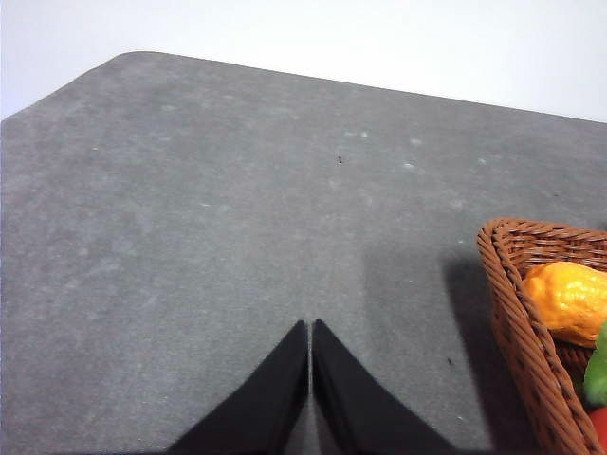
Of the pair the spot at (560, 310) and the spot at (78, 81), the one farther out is the spot at (78, 81).
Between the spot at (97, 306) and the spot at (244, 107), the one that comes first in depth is the spot at (97, 306).
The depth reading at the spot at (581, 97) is 71 centimeters.
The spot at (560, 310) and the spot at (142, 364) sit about 24 centimeters from each other.
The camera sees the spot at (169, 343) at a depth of 25 centimeters.
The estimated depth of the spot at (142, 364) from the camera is 24 centimeters.
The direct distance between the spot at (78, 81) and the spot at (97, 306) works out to 41 centimeters.
